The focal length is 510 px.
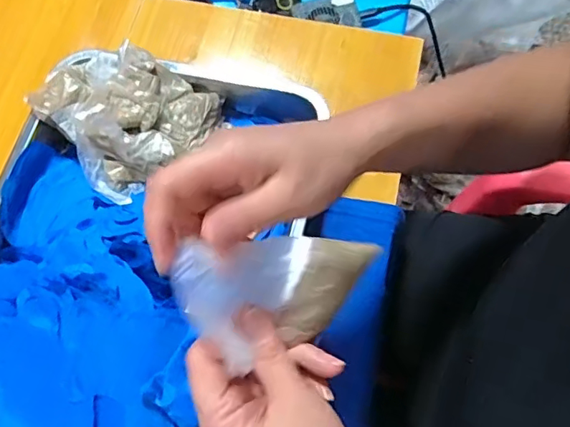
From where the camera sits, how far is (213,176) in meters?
0.247

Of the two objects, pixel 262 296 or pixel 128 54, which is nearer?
pixel 262 296

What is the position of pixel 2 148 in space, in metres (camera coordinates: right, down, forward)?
(-0.298, -0.068, 0.534)

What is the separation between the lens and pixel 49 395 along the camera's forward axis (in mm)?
353

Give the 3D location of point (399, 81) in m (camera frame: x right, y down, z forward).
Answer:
(0.128, -0.148, 0.567)

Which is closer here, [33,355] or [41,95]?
[33,355]

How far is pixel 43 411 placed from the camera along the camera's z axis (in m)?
0.352

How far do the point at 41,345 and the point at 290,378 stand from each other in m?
0.200

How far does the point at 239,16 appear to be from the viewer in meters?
0.548

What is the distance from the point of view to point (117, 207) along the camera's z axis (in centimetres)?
42.6

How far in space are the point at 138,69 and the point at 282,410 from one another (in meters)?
0.325

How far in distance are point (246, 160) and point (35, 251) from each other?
26.2cm

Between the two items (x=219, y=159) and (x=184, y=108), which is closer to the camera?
(x=219, y=159)

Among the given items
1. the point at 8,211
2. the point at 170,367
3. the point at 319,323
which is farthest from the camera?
the point at 8,211

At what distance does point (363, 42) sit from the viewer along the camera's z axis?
0.539 m

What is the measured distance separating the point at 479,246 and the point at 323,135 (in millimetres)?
298

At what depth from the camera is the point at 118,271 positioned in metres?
0.383

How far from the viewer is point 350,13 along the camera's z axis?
622 millimetres

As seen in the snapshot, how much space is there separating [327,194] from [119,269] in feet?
0.638

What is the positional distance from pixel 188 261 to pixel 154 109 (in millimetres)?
230

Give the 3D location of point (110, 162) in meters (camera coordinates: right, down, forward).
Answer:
(-0.150, -0.044, 0.437)

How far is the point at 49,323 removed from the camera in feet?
1.180

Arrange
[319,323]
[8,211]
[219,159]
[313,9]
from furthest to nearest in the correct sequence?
1. [313,9]
2. [8,211]
3. [319,323]
4. [219,159]
